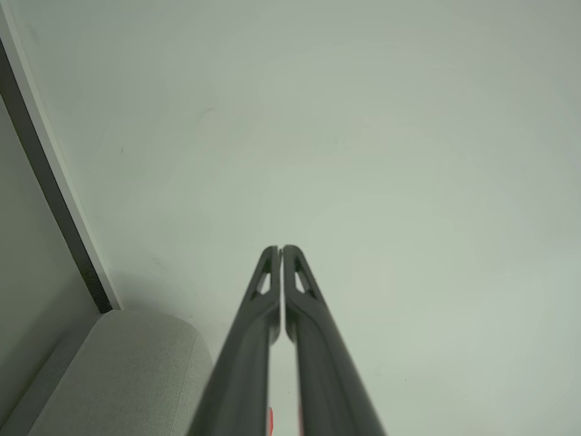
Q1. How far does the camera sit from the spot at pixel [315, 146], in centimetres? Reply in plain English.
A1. Along the camera's viewing axis, the spot at pixel [315, 146] is 58.7 centimetres out.

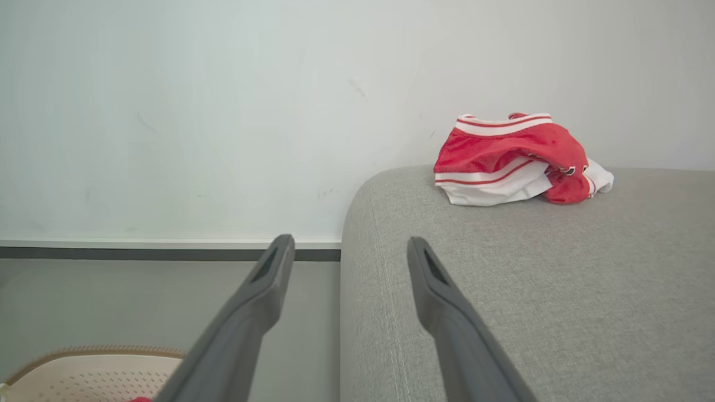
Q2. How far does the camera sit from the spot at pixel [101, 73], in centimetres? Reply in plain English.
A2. Along the camera's viewing axis, the spot at pixel [101, 73] is 52.7 centimetres out.

